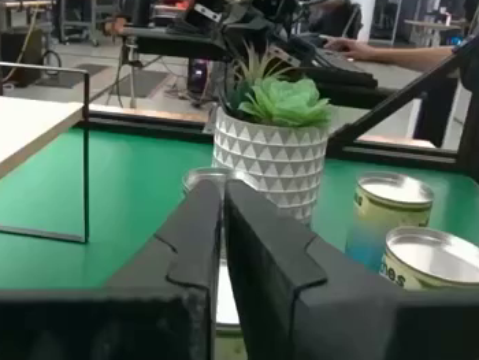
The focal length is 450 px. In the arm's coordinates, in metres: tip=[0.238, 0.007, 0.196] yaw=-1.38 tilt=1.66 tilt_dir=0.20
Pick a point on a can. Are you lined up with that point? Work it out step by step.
Can: at (431, 260)
Going straight down, the gripper lands: below the image
Error right in the image ≈ 0.169 m
Error up in the image ≈ 0.164 m
Image right, in the arm's axes = (cos(yaw), sin(yaw)) = (cos(-1.38), sin(-1.38)) = (0.190, -0.982)
Image up, in the arm's axes = (-sin(yaw), cos(yaw)) = (0.982, 0.190)
Move = error right * image right + error up * image up = 0.169 * (0.190, -0.982) + 0.164 * (0.982, 0.190) = (0.193, -0.135) m
Goal = tip + move = (0.238, 0.007) + (0.193, -0.135) = (0.431, -0.128) m
Length of the move = sqrt(0.193^2 + (-0.135)^2) = 0.236 m
Lined up (within 0.02 m)? 0.236 >= 0.02, so no
